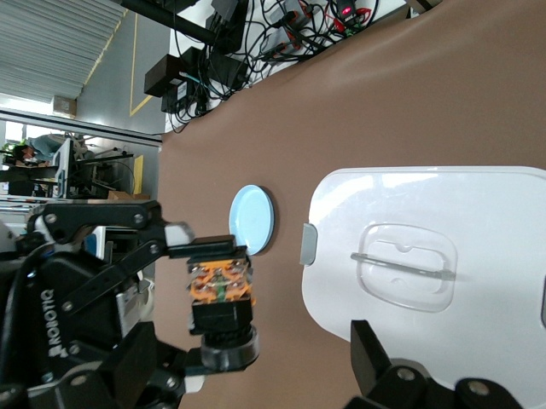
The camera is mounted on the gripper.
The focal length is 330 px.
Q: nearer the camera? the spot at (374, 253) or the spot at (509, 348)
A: the spot at (509, 348)
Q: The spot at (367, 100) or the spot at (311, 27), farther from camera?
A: the spot at (311, 27)
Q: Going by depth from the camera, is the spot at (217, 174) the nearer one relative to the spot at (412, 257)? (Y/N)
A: N
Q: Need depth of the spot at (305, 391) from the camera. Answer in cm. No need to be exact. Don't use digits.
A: sixty-nine centimetres
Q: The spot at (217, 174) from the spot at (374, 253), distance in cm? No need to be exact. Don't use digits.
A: seventy-one centimetres
